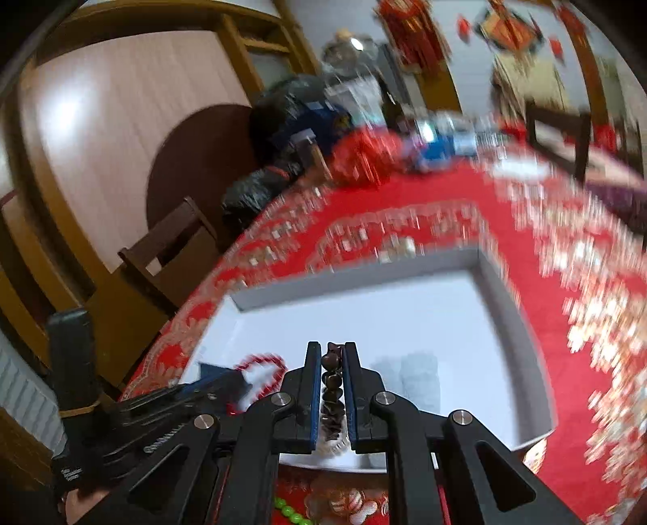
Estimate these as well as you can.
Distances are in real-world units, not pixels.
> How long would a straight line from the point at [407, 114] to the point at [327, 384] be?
0.969 meters.
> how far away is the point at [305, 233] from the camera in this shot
0.499 meters.
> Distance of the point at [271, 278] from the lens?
0.408 meters.
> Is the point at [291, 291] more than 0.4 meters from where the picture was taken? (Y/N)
N.
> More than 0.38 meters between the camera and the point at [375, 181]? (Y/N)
Y.
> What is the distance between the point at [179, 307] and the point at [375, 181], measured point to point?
0.721 meters.
